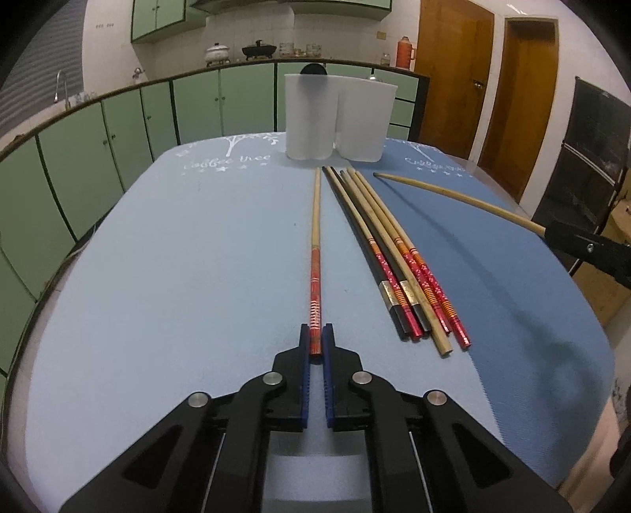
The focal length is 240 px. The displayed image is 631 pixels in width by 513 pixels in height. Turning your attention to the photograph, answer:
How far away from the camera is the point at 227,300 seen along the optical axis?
0.472ft

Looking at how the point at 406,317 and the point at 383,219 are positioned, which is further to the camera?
the point at 383,219

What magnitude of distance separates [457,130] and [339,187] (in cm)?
276.2

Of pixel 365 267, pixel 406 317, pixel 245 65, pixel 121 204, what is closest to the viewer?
pixel 406 317

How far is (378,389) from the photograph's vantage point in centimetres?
7.1

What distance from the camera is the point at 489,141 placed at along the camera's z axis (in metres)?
1.888

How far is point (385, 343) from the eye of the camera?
0.129 metres

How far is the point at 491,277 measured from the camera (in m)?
0.170

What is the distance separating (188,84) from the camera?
53.78 inches

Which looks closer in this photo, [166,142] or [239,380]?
[239,380]

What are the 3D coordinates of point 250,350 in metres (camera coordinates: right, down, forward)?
(-0.035, 0.044, 0.122)

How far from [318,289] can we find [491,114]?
2.964 metres

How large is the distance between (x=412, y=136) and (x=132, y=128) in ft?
7.082

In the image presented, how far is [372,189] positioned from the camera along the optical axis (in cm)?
25.0

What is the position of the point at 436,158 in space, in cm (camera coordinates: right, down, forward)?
(22.8, -20.6, 38.0)

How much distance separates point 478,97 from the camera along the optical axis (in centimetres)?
166.8

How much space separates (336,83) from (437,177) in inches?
7.73
